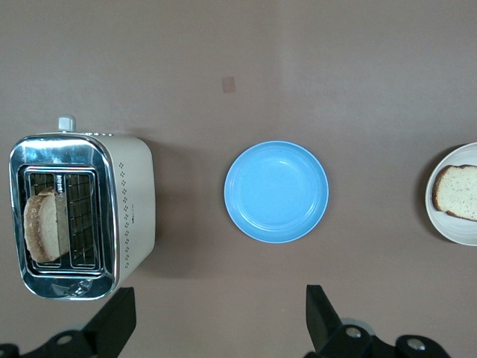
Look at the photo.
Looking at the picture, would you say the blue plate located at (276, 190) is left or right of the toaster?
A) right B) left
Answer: A) right
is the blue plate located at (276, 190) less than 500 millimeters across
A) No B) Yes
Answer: B) Yes
